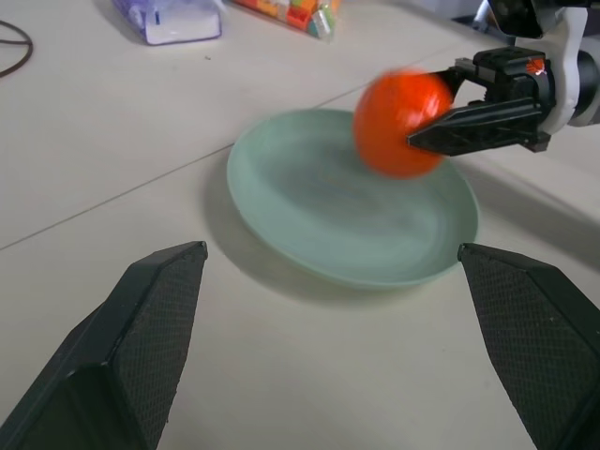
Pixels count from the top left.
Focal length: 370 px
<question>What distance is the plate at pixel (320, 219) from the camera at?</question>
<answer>It's 271mm away.</answer>
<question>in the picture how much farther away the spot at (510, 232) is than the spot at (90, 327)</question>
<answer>About 237mm.</answer>
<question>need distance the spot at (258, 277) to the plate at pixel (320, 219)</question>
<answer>Close to 68mm.</answer>
